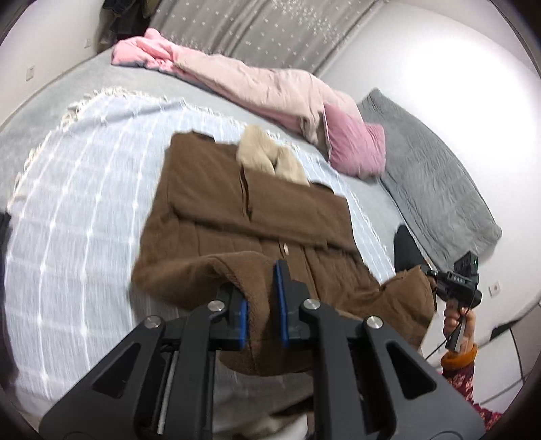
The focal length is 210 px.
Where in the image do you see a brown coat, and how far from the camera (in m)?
(250,217), 0.386 m

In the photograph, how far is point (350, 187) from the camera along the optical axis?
949 millimetres

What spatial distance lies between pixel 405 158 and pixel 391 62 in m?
1.162

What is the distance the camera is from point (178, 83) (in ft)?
2.105

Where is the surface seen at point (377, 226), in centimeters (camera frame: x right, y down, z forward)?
(51.6, 4.8, 84.6)

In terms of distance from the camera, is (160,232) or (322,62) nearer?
(160,232)

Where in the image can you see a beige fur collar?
[267,159]

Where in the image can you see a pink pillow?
[355, 149]

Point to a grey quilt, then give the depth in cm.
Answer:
[433, 176], 107.2 cm

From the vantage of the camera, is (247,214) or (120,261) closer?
(120,261)

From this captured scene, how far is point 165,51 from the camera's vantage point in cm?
64.0

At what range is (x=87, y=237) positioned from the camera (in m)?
0.202

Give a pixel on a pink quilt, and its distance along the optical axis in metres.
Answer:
[257,81], 0.811 metres

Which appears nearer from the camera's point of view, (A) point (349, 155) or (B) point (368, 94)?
(A) point (349, 155)

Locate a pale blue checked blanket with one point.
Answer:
(85, 203)

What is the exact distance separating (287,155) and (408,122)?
138.9 centimetres

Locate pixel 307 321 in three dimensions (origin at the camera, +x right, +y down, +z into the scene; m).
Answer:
(0.018, 0.042, 0.074)

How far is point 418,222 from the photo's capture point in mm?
1130

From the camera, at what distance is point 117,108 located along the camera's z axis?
1.207 ft

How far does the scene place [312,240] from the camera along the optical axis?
43.9 cm

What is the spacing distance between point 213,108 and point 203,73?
0.225m

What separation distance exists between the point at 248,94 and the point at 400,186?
47.57 inches

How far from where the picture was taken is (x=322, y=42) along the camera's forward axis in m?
1.698
